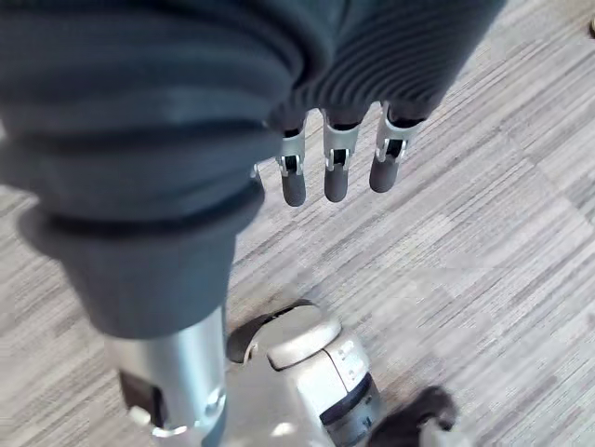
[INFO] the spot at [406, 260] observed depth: 56.6cm
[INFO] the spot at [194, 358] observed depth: 7.3cm
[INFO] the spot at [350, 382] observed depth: 31.9cm
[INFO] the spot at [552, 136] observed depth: 58.6cm
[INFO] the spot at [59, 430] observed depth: 51.8cm
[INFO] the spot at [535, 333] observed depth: 56.9cm
